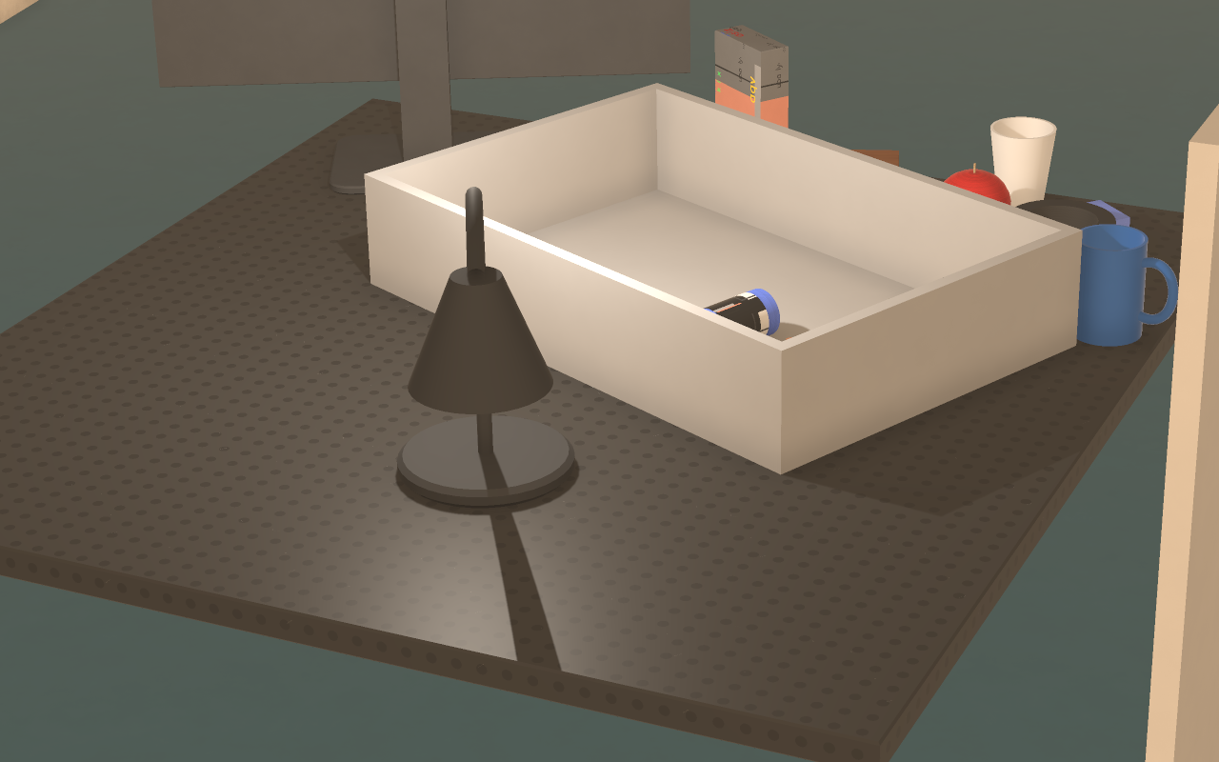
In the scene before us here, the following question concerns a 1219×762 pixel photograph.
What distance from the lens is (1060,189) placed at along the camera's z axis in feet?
18.584

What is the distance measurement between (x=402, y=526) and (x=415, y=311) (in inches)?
18.12

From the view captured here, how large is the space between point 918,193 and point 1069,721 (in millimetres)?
1256

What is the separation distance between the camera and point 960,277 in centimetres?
260.5

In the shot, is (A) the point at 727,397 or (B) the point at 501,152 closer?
(A) the point at 727,397

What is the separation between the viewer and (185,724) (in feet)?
12.804

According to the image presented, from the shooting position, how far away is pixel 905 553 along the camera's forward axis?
2.379 meters

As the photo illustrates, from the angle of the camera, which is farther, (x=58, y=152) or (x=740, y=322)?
(x=58, y=152)

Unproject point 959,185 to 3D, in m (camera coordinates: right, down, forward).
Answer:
(0.364, -0.204, 2.965)

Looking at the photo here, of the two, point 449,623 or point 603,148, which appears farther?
point 603,148

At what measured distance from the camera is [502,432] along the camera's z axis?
256.2 cm

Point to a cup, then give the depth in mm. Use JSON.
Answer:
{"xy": [1023, 156], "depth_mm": 3044}

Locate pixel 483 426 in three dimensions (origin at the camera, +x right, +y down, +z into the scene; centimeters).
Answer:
(-11.1, 4.0, 250.9)

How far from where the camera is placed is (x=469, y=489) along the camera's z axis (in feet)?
8.081

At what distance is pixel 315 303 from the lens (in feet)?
9.460

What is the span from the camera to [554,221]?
10.025 feet

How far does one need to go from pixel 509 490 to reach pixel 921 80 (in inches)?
156.04

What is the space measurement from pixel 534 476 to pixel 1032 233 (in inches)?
22.83
